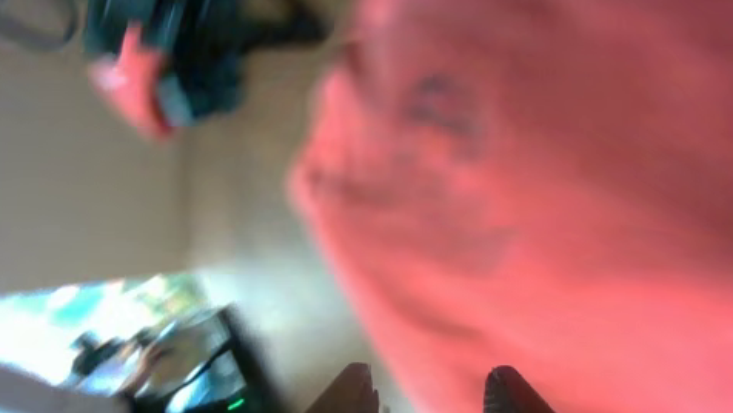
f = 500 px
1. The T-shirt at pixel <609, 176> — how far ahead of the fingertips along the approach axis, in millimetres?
~74mm.
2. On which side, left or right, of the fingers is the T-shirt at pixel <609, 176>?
Right.
